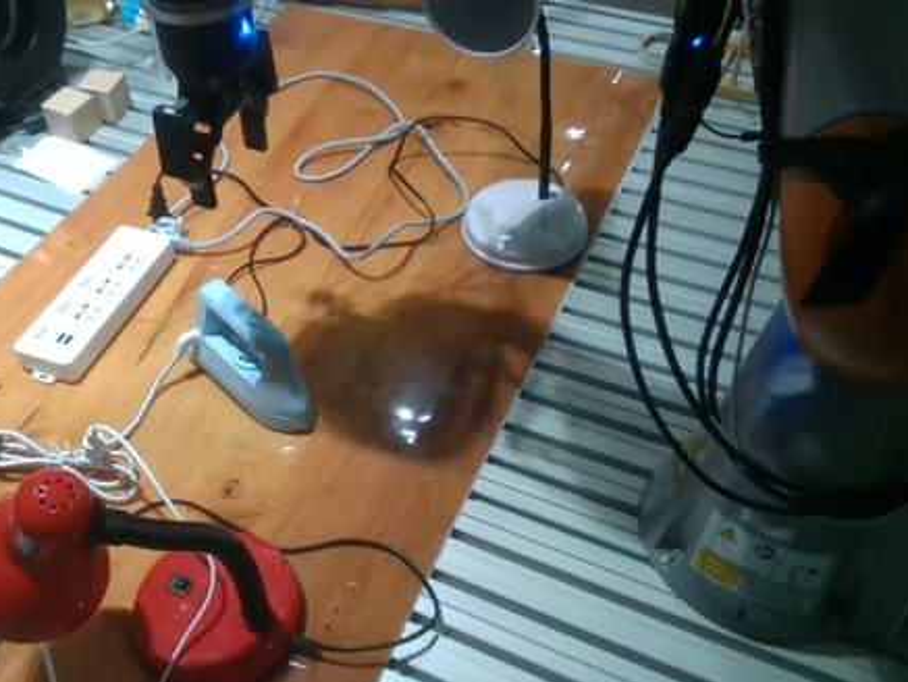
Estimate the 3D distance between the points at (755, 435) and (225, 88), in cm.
48.2
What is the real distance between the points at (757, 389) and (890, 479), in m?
0.10
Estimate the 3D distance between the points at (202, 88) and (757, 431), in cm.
48.4
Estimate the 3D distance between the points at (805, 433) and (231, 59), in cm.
49.4
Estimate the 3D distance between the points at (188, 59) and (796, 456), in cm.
52.4
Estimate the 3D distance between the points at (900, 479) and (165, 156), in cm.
58.3
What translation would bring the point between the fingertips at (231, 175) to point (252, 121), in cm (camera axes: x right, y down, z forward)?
1.8, -4.9, 0.5
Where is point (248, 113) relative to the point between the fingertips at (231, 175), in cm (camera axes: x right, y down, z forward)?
1.5, -5.5, 0.0
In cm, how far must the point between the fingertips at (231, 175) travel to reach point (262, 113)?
6.1
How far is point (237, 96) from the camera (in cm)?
78.6
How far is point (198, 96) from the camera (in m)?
0.74
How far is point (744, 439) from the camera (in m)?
0.68
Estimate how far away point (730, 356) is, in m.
0.72
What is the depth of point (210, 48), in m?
0.71
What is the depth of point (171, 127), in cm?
73.0
